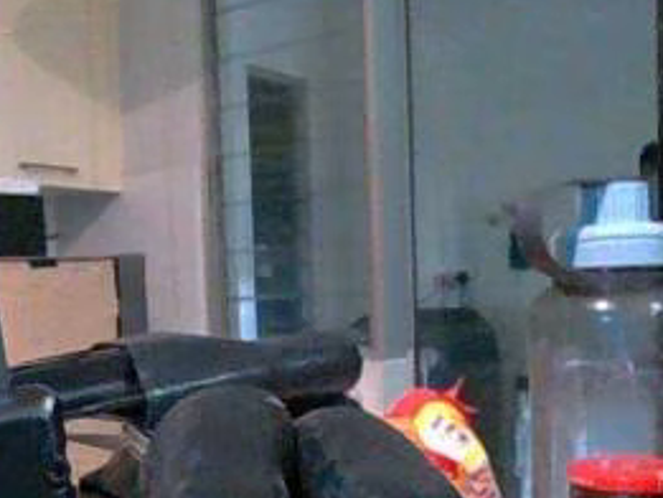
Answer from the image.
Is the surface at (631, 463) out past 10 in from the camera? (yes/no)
yes
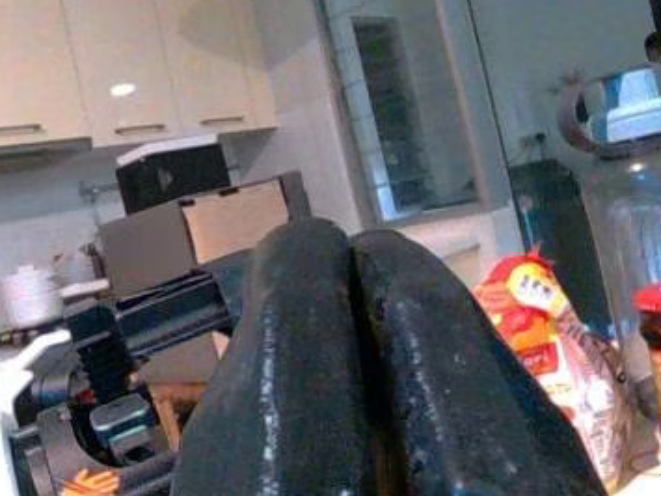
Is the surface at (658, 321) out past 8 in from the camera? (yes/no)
yes
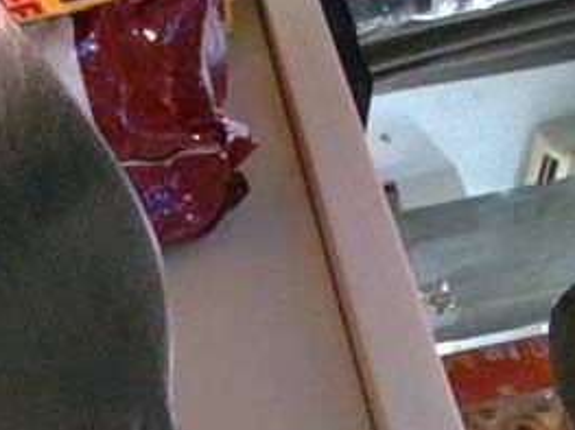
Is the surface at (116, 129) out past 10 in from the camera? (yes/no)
yes
